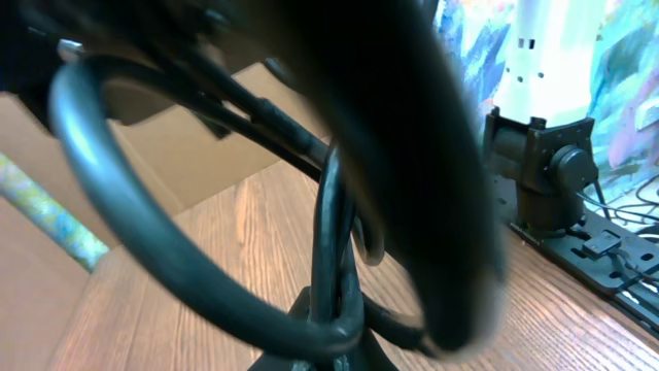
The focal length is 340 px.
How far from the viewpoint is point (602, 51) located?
102.3cm

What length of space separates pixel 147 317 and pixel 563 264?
62.0 cm

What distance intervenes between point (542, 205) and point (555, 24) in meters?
0.18

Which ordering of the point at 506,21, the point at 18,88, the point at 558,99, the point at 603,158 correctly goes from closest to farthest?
the point at 18,88 < the point at 558,99 < the point at 506,21 < the point at 603,158

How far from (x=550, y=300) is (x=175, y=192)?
78.0 cm

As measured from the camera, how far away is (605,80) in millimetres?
1088

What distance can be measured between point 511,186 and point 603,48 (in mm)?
945

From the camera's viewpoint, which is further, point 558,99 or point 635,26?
point 635,26

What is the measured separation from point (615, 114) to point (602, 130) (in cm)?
6.1

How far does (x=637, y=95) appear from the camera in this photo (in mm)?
1149

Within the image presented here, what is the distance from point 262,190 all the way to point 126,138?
0.32 m

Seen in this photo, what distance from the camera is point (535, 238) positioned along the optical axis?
0.38 m

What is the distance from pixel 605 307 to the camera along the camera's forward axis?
318 mm

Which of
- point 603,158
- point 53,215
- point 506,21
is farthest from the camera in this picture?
point 603,158

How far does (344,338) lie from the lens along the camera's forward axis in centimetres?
6.5

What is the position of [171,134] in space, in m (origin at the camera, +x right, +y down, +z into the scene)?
(-0.360, -0.116, 0.755)

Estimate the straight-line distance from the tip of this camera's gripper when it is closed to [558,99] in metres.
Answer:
0.29

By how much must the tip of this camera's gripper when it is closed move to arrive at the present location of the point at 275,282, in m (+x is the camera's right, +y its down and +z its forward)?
(-0.084, 0.116, 0.423)

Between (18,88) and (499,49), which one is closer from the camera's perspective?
(18,88)

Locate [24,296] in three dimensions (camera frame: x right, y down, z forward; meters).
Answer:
(-0.556, 0.200, 0.602)

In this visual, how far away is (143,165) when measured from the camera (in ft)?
2.52

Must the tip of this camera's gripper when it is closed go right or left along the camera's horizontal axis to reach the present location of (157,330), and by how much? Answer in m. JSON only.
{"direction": "left", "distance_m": 0.280}

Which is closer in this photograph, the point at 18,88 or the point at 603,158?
the point at 18,88

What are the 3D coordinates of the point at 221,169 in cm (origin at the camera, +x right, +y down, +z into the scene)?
(-26.9, -4.1, 82.8)

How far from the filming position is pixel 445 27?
2.730 ft

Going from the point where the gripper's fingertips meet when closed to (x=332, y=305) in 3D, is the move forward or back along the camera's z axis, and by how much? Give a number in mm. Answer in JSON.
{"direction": "back", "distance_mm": 18}

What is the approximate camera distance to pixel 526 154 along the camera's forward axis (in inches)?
12.28
